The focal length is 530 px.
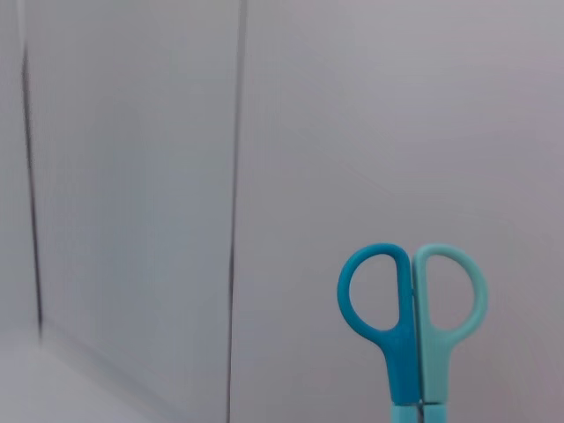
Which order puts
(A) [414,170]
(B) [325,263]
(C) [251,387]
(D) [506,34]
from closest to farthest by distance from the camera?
(D) [506,34]
(A) [414,170]
(B) [325,263]
(C) [251,387]

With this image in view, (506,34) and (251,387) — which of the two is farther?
(251,387)

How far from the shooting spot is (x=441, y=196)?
39.7cm

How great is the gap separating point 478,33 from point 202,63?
0.862ft

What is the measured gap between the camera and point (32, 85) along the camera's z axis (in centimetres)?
72.3

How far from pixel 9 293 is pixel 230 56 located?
516mm

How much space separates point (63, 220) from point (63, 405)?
0.272 metres

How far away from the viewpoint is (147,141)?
1.953 ft

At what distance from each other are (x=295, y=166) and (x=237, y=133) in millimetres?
73

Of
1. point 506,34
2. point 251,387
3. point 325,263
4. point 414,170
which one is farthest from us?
point 251,387

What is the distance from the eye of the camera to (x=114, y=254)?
69.1 cm

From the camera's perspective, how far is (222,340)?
0.585 metres

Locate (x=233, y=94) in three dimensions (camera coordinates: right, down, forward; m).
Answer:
(-0.051, -0.110, 0.499)

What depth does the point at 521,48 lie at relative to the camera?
1.125 feet

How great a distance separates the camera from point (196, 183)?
559mm

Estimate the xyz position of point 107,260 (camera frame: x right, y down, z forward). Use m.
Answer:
(-0.236, 0.063, 0.704)

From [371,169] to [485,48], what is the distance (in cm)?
12.1

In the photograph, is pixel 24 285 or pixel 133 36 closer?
pixel 133 36

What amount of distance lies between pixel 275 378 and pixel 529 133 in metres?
0.337

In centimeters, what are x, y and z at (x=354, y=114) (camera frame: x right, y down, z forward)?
(5.3, -7.9, 42.5)

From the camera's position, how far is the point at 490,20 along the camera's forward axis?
1.146 feet

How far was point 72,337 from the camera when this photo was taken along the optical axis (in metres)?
0.689

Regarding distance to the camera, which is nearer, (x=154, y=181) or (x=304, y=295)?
(x=304, y=295)
